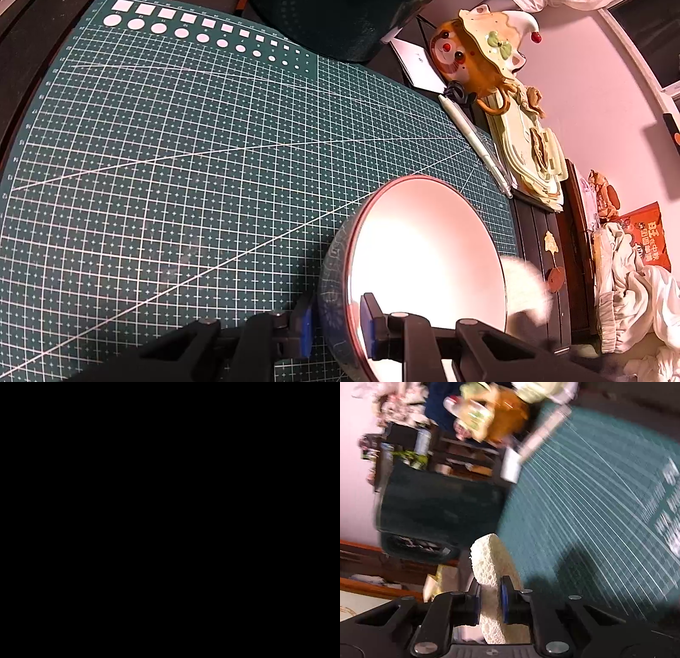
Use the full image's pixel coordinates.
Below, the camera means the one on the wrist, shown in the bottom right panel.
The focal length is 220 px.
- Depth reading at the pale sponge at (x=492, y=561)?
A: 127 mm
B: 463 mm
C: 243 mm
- A
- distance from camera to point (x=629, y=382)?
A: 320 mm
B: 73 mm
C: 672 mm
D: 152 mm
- D
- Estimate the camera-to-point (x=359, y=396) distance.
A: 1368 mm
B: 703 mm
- A
